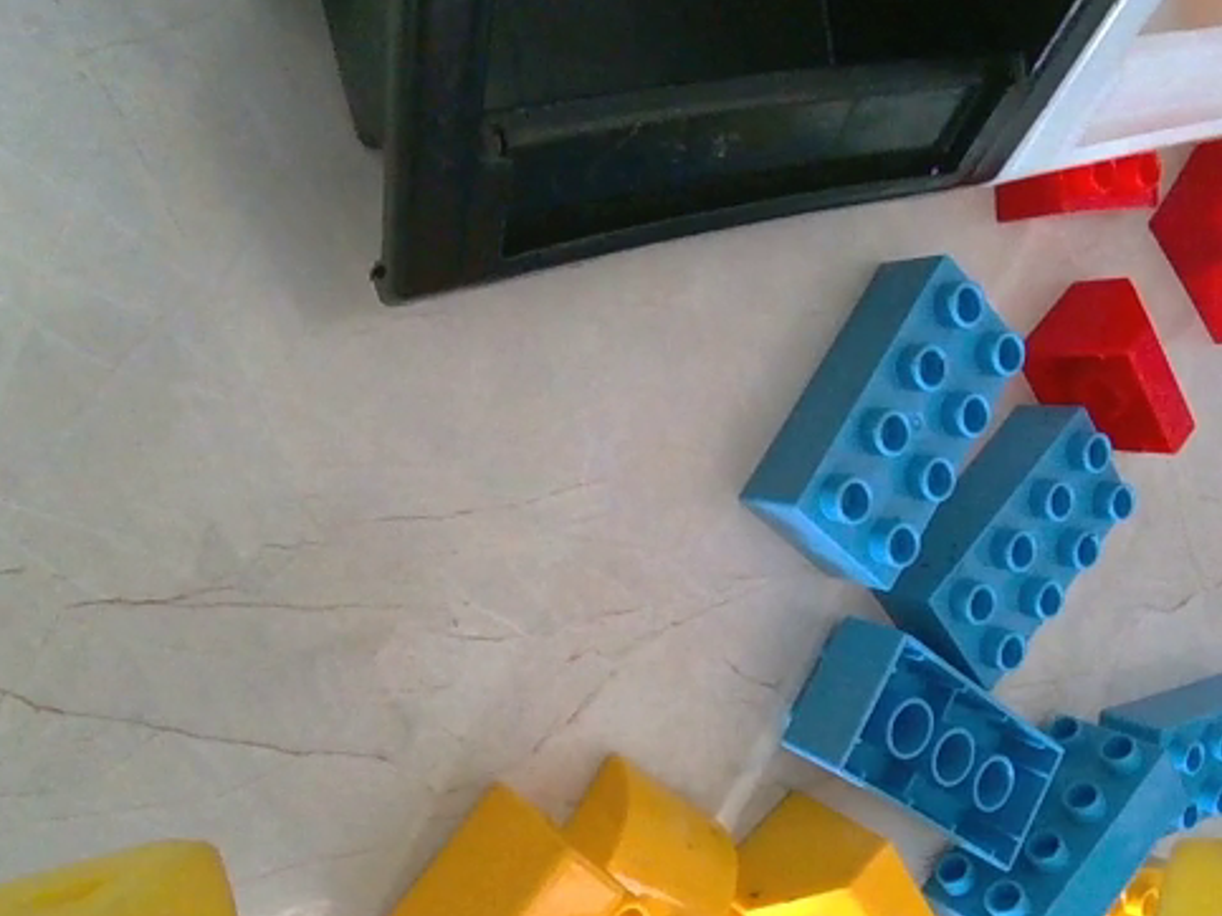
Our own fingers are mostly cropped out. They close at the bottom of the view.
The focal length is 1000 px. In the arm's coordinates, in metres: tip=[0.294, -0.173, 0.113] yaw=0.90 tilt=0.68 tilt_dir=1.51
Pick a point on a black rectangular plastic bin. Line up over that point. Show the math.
Black rectangular plastic bin: pixel (562, 59)
Spot straight below the gripper: (390, 684)
Offset right in the picture: about 0.032 m
Offset up in the picture: about 0.107 m
Picture right, in the arm's axes = (cos(yaw), sin(yaw)) = (cos(0.90), sin(0.90)) = (0.622, 0.783)
Picture up, in the arm's axes = (-sin(yaw), cos(yaw)) = (-0.783, 0.622)
Move = offset right * picture right + offset up * picture up = 0.032 * (0.622, 0.783) + 0.107 * (-0.783, 0.622) = (-0.064, 0.092) m
New position = tip + move = (0.294, -0.173) + (-0.064, 0.092) = (0.230, -0.081) m
Distance to move = sqrt((-0.064)^2 + 0.092^2) = 0.112 m
Lined up before the move (within 0.02 m)? 0.112 >= 0.02, so no
